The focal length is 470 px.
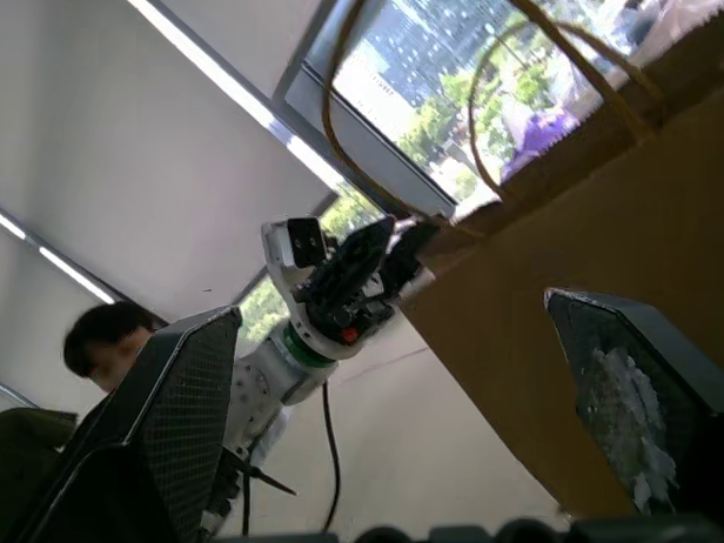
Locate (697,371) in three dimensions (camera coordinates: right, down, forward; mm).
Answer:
(46, 14, 64)

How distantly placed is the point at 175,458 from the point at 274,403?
30.2 centimetres

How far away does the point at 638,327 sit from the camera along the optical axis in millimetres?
73

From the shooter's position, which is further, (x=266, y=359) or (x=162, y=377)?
(x=266, y=359)

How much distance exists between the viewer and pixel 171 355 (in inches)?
2.83

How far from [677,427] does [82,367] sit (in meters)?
1.046

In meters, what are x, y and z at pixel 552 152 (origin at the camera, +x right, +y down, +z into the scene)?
(0.073, -0.046, 0.179)

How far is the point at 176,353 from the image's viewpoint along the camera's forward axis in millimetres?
73

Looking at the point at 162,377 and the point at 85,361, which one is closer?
the point at 162,377

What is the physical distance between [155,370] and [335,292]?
9.36 inches

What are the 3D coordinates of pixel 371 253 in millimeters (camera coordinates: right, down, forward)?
(6, -11, 286)

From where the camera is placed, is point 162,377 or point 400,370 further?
point 400,370

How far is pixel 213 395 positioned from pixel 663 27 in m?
0.550

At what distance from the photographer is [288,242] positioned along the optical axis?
35.6cm

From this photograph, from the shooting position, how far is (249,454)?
369 mm

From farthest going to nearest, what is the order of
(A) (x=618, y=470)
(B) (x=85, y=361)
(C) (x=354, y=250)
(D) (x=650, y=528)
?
(B) (x=85, y=361) > (C) (x=354, y=250) > (A) (x=618, y=470) > (D) (x=650, y=528)

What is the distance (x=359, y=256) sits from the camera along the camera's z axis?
0.289m

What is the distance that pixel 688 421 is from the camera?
62 mm

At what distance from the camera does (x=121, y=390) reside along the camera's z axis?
6.6 cm

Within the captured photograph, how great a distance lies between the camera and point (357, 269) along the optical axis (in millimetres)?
292

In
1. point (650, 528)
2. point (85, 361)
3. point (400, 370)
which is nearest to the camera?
point (650, 528)

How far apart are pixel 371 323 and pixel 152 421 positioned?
0.279 m

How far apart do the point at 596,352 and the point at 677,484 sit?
0.025 meters
